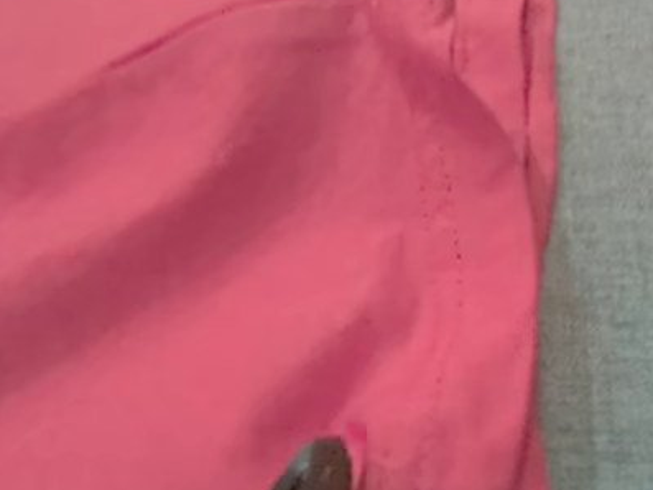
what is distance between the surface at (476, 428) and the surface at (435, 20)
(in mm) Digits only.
101
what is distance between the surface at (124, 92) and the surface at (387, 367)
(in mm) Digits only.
67
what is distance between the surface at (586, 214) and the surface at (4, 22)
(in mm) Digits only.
147
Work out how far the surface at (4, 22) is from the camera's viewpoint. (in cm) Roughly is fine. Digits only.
22
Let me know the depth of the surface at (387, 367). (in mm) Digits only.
118
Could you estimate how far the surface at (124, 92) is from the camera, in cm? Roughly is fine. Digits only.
15
